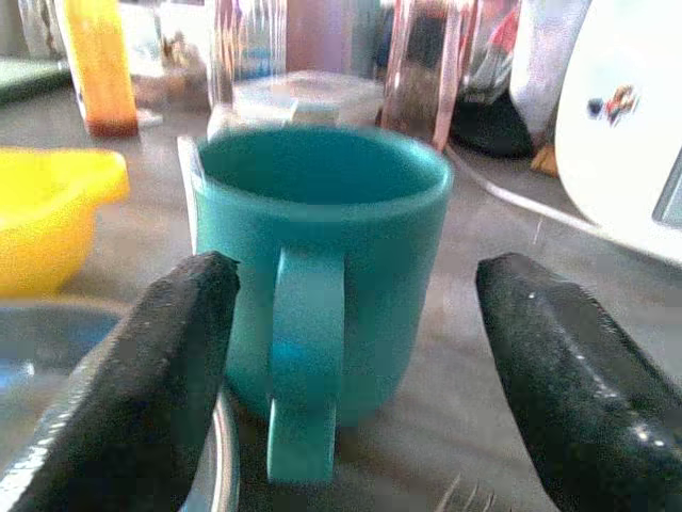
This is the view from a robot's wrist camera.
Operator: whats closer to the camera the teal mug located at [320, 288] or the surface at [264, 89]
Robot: The teal mug located at [320, 288].
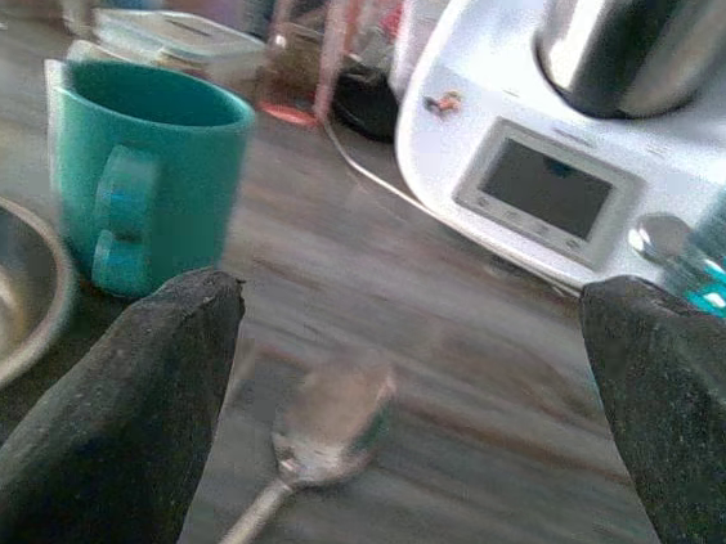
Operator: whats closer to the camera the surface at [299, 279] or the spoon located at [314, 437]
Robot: The spoon located at [314, 437].
